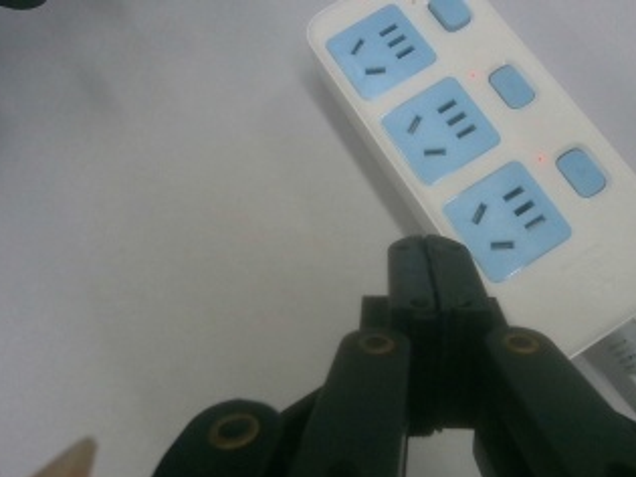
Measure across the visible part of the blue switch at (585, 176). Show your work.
Actual size ≈ 1.8 cm
Endpoints: (566, 152), (597, 192)
Apparent size = √((597 - 566)² + (192 - 152)²) = 51 px
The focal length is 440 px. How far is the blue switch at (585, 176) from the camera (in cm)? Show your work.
Distance = focal length · actual size / apparent size = 440 · 1.8 / 51 = 15.5 cm
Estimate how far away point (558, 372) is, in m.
0.065
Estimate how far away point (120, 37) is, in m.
0.221
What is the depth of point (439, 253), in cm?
11.0
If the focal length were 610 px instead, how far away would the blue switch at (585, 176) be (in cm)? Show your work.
Distance = focal length · actual size / apparent size = 610 · 1.8 / 51 = 21.5 cm
